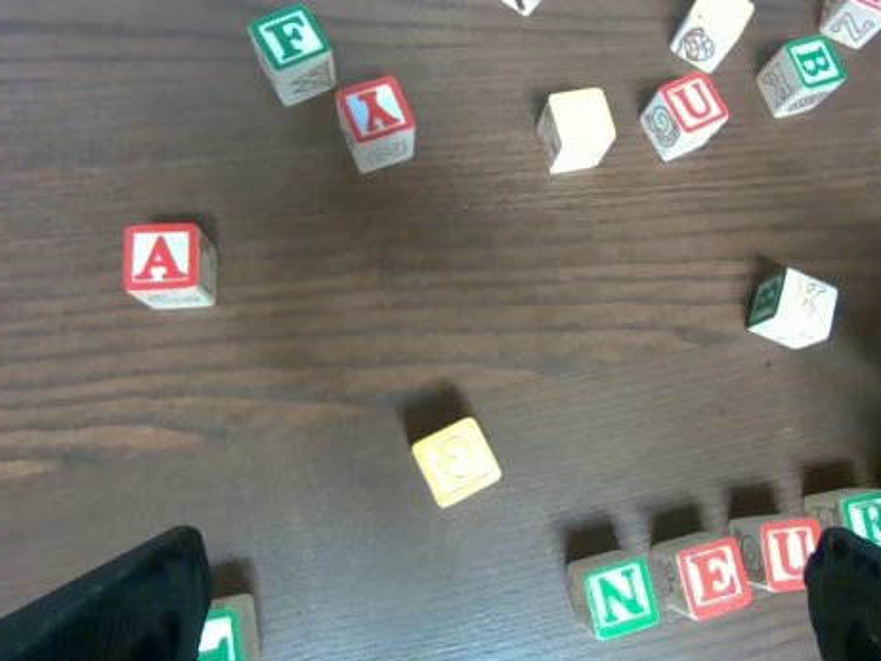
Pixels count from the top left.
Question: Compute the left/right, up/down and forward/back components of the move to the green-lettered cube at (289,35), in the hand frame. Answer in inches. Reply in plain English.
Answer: Relative to the gripper's fingertips, the green-lettered cube at (289,35) is positioned 4.1 inches left, 3.0 inches up and 10.3 inches forward.

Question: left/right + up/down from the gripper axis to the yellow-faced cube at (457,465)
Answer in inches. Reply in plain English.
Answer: To line the gripper up with the yellow-faced cube at (457,465) in its own frame, it should move 0.8 inches left and 3.7 inches down.

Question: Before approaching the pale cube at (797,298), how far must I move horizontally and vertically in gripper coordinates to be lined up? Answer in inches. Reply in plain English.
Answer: The alignment correction needed for the pale cube at (797,298) in the gripper frame is 5.9 inches right and 1.8 inches down.

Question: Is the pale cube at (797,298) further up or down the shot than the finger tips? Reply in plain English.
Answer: The pale cube at (797,298) is further up in the shot.

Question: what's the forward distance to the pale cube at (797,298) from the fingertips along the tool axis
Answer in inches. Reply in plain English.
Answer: The approach depth from the fingertips to the pale cube at (797,298) is about 8.7 inches.

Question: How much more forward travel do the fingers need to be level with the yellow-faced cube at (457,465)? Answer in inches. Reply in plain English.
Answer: Projected onto the approach axis, the distance from the fingertips to the yellow-faced cube at (457,465) comes to 5.8 inches.

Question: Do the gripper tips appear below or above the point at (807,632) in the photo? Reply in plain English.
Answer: In the photo, the gripper tips are above the point at (807,632).

